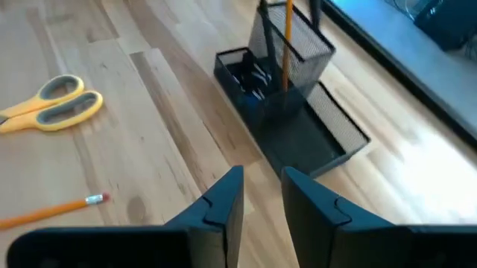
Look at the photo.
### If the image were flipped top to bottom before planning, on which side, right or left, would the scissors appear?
Left.

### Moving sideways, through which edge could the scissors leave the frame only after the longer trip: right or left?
Right.

